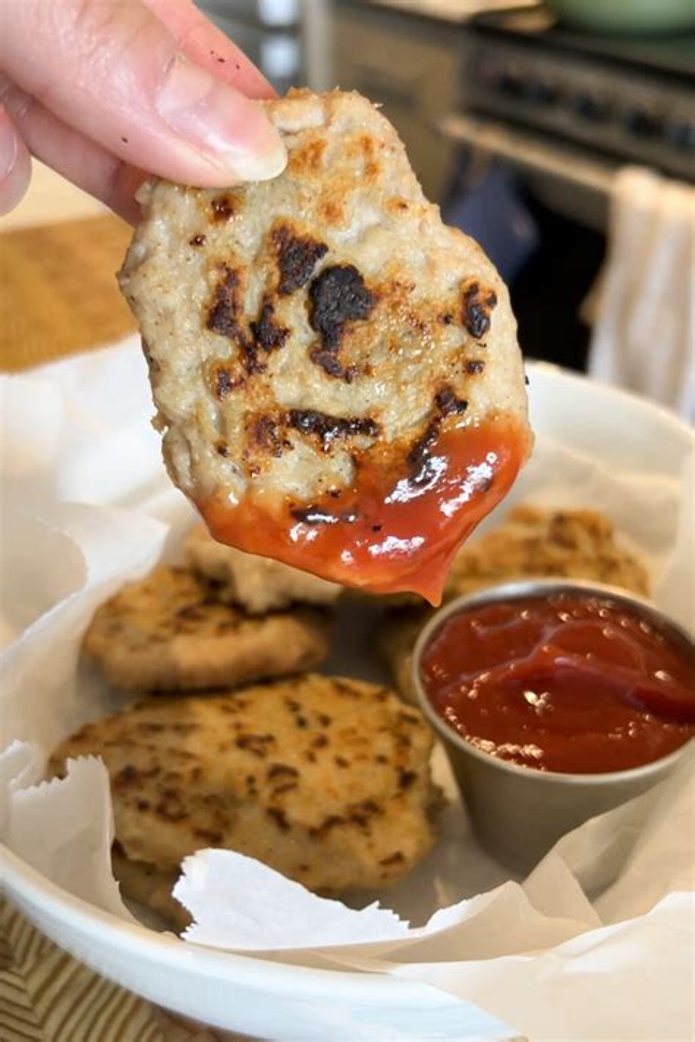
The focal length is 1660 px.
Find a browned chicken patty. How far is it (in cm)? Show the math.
Pixel: (327, 355)
Opposite edges: (266, 104), (411, 588)
Span in the image = √((411 − 266)² + (588 − 104)²) = 505 px
Physical span ≈ 6.0 cm
Distance from the camera = focal length × physical span / span in the image = 1660 × 6.0 / 505 = 19.7 cm
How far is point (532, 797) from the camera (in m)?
0.225
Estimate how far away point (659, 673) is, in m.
0.239
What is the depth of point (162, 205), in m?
0.195
